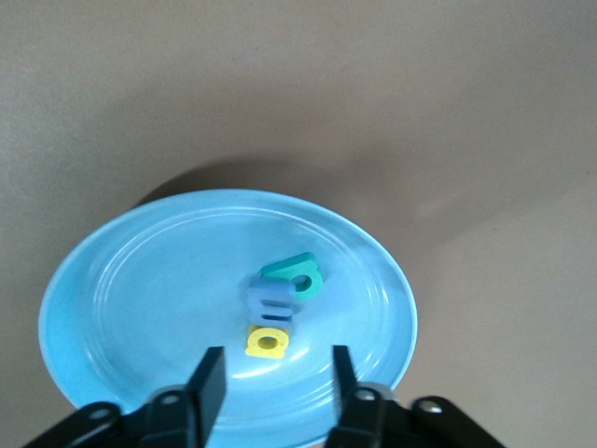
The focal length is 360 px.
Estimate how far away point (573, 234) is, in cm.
21.2
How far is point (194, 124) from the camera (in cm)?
15.9
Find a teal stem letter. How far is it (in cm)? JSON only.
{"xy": [297, 276], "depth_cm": 19.8}
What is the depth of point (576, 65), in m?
0.164
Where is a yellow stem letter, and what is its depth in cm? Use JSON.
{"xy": [266, 340], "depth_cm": 21.8}
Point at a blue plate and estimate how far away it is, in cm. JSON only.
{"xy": [140, 289], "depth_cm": 19.2}
